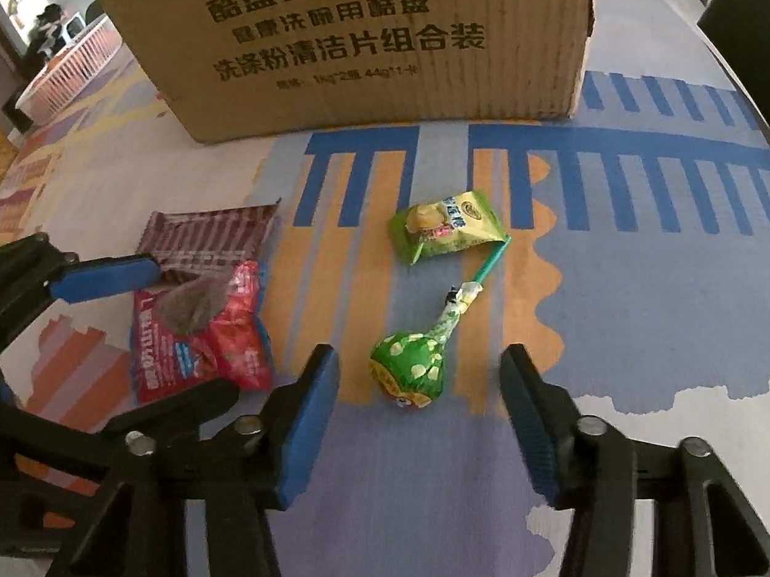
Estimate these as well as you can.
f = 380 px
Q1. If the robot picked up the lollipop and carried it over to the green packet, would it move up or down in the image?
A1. up

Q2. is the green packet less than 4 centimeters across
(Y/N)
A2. Y

